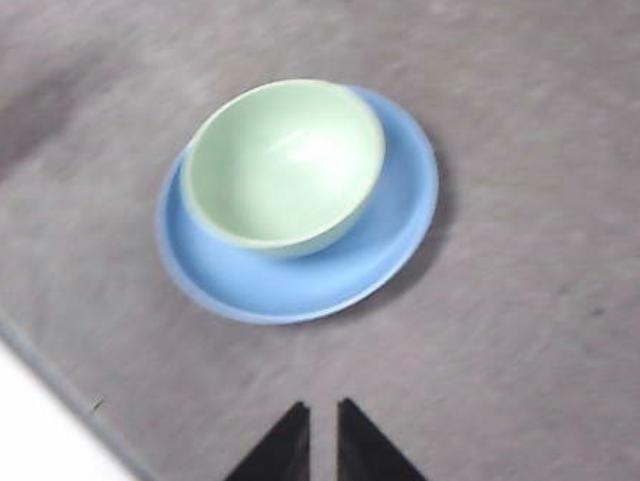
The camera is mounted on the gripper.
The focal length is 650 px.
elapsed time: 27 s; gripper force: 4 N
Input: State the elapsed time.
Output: 27 s
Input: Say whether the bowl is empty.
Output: Yes, it's empty.
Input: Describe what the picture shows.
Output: A light green bowl sits on a blue plate on a grayish-brown surface, with dark gripper fingers visible at the bottom edge.
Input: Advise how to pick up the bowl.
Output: Grip it gently by the rim and lift it straight up.
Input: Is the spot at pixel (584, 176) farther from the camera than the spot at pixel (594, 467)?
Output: Yes
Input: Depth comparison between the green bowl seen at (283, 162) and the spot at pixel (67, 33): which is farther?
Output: That would be the spot at pixel (67, 33).
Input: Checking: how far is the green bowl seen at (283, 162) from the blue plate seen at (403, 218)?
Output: I'd say 102 millimeters.
